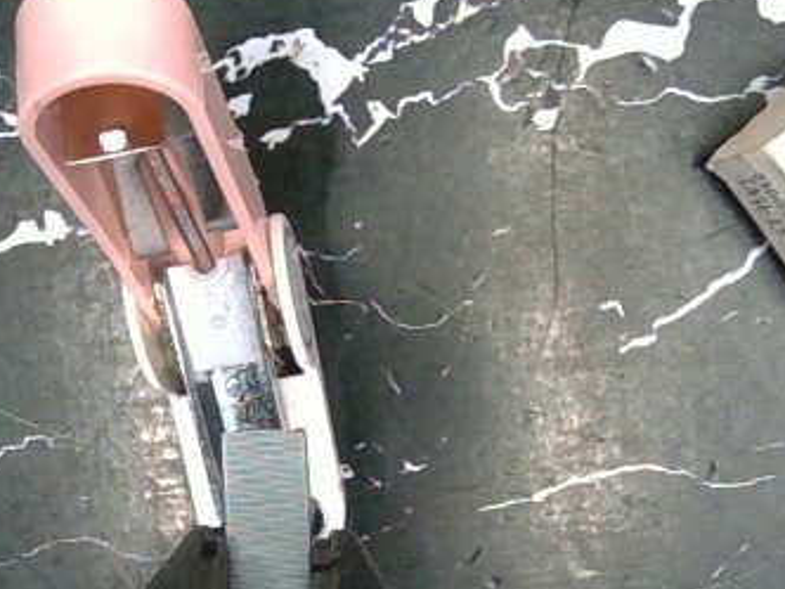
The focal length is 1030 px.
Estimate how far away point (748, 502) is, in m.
0.192
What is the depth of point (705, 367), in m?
0.187
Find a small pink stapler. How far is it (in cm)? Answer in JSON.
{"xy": [124, 112], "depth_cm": 12.0}
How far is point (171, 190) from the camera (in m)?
0.140
